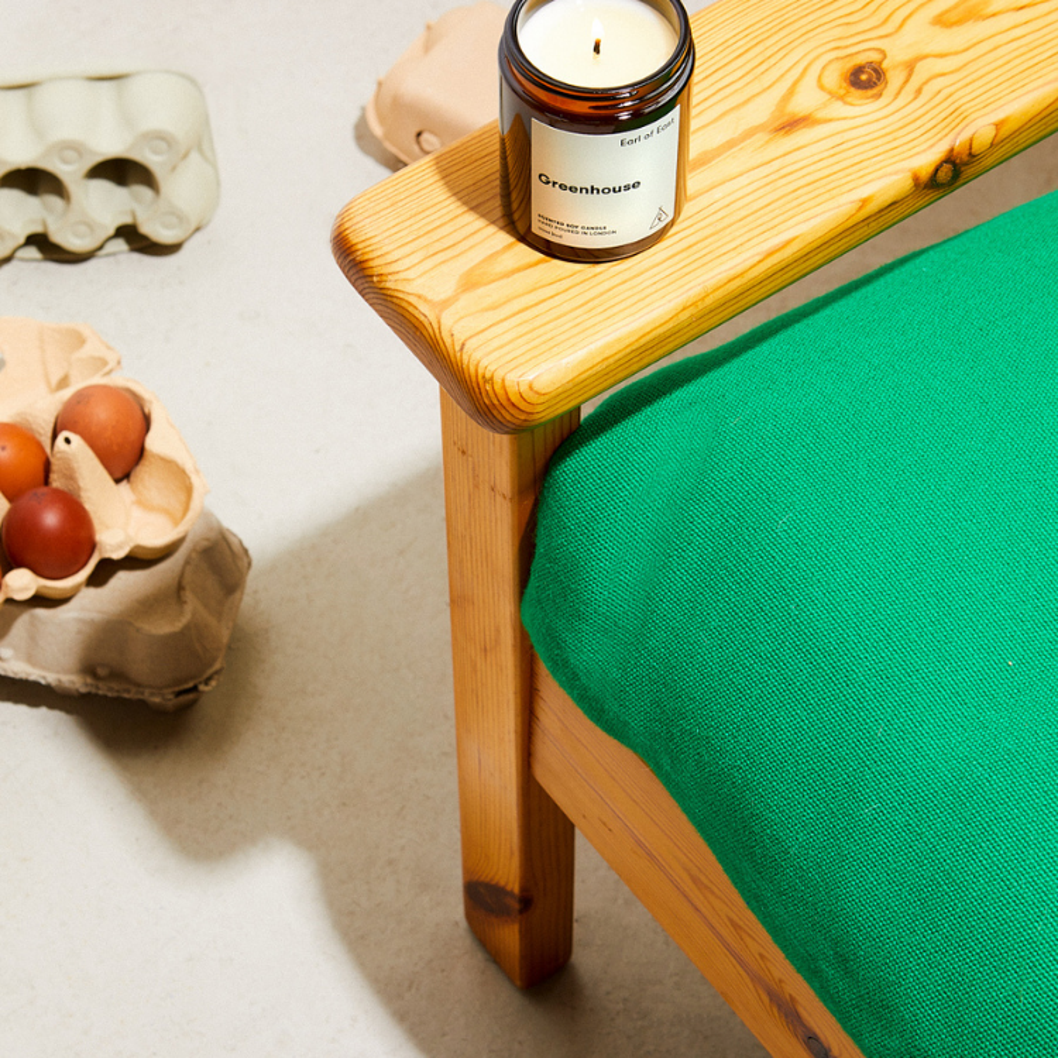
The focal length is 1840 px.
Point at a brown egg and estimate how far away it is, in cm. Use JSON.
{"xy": [106, 425], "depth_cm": 101.7}
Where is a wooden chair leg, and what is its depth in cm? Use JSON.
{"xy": [501, 701], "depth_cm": 80.9}
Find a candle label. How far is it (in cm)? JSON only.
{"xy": [604, 182], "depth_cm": 63.7}
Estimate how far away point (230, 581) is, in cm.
108.1
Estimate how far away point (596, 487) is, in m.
0.69
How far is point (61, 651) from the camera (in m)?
1.03
